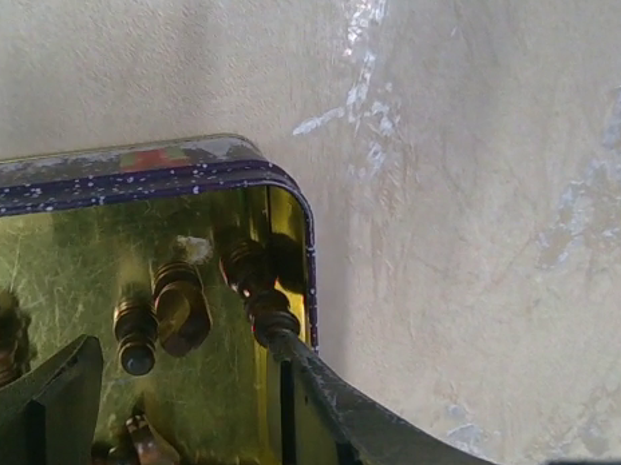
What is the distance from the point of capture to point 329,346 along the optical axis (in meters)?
0.22

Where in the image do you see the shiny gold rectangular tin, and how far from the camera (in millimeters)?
(47,181), 136 millimeters

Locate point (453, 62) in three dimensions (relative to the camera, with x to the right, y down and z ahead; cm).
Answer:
(4.6, -5.6, 20.1)

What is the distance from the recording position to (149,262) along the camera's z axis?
0.19 metres

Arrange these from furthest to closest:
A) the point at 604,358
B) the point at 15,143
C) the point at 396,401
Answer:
the point at 604,358
the point at 396,401
the point at 15,143

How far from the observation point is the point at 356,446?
84mm

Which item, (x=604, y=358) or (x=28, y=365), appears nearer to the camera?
(x=28, y=365)

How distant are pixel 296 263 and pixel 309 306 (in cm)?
1.3

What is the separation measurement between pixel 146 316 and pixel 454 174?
119mm

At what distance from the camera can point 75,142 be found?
173 mm

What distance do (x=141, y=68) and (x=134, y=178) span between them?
0.163ft

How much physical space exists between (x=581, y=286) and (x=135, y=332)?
0.18 m

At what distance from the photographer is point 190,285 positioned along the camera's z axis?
0.18 meters

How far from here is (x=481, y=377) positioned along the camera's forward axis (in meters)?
0.25

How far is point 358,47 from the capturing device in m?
0.19

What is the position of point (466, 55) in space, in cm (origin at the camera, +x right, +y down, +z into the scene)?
(5.0, -5.9, 20.2)

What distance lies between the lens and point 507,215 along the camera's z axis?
8.95 inches

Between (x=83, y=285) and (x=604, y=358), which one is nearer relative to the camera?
(x=83, y=285)
